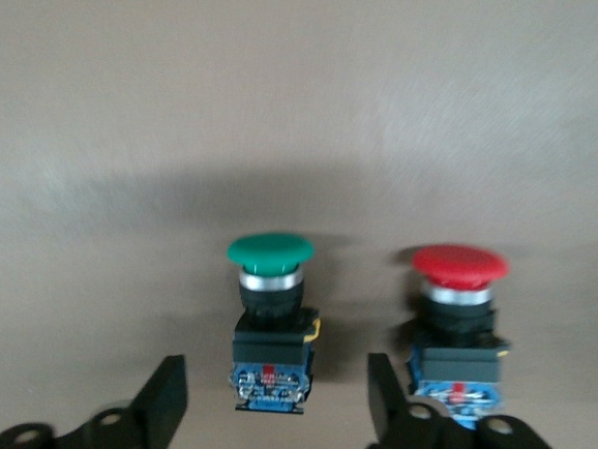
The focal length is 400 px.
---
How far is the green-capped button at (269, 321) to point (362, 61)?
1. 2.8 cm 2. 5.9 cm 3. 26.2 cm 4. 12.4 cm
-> 4. 12.4 cm
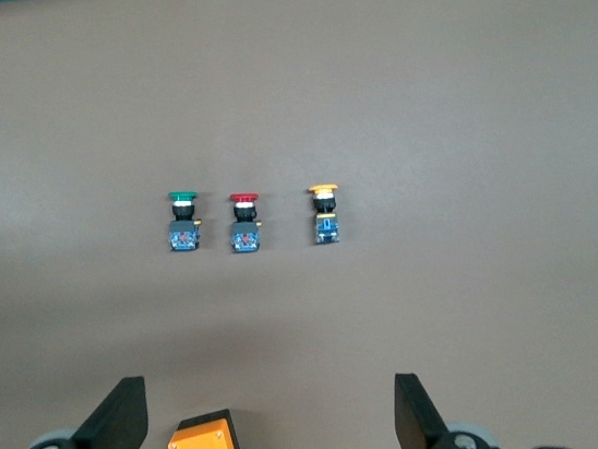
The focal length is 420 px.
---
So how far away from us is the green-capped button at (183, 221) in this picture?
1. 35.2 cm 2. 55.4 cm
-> 2. 55.4 cm
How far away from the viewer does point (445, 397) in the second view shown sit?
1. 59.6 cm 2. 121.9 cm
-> 1. 59.6 cm
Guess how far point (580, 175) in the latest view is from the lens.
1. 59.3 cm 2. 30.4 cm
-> 1. 59.3 cm
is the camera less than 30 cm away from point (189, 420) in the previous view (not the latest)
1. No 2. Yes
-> 2. Yes
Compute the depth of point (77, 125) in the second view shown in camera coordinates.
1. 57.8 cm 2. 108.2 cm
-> 1. 57.8 cm
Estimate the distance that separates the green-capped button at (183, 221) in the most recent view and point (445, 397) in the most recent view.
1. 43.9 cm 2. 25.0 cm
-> 1. 43.9 cm
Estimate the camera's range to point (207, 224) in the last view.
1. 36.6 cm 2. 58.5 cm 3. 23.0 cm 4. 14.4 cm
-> 2. 58.5 cm
